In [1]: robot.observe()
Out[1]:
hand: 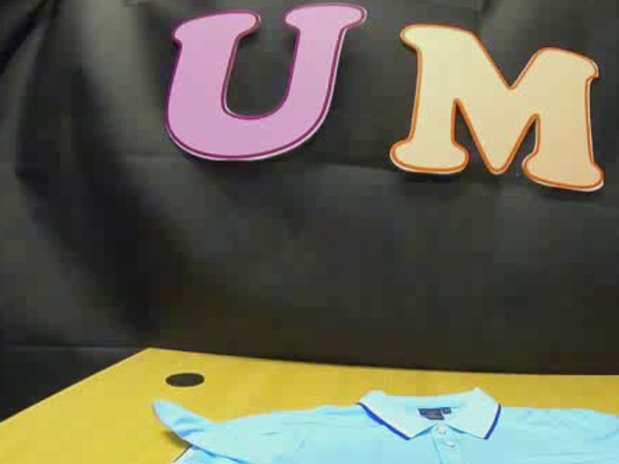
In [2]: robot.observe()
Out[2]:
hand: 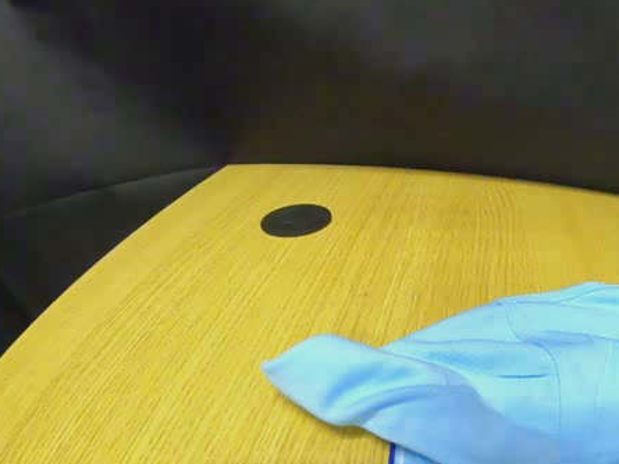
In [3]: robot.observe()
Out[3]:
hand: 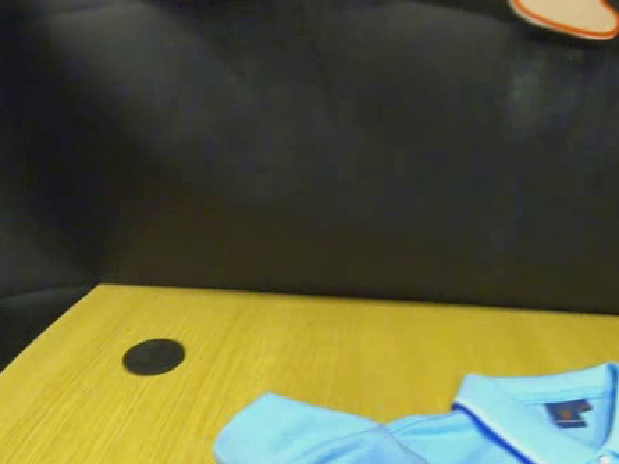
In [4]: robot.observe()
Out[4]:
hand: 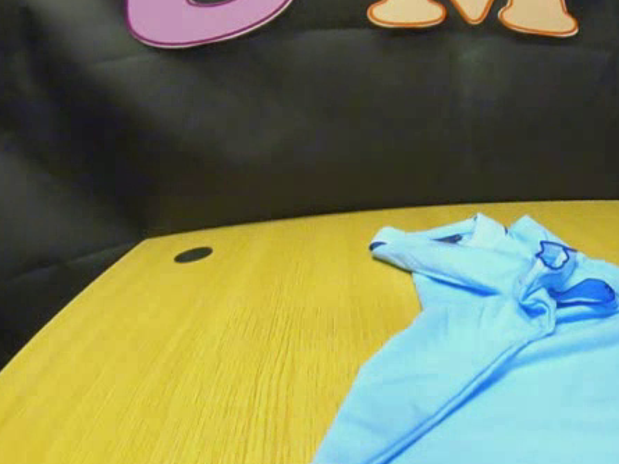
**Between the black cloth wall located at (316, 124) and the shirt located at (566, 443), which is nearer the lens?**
the shirt

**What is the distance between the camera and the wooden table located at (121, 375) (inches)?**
roughly 12.7 inches

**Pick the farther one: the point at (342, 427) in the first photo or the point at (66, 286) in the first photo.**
the point at (66, 286) in the first photo

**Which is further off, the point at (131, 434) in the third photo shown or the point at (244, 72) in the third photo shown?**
the point at (244, 72) in the third photo shown

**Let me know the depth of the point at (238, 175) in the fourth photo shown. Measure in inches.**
roughly 27.1 inches

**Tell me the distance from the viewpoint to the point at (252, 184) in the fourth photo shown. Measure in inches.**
roughly 27.3 inches

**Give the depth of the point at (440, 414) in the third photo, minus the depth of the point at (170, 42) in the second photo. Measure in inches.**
-6.3 inches

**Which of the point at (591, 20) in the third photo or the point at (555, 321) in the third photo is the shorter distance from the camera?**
the point at (591, 20) in the third photo

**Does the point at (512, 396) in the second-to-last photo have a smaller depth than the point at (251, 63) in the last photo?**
yes

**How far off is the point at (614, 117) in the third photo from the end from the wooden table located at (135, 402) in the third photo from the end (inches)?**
roughly 16.6 inches

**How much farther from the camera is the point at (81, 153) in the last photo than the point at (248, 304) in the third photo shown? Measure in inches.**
9.9 inches

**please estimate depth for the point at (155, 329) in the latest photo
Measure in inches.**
roughly 15.6 inches

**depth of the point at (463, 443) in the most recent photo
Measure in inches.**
roughly 7.7 inches

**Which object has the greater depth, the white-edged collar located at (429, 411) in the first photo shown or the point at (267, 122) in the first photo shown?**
the point at (267, 122) in the first photo shown

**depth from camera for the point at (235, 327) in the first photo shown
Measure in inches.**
roughly 26.8 inches

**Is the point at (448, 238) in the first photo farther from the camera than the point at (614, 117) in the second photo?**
yes

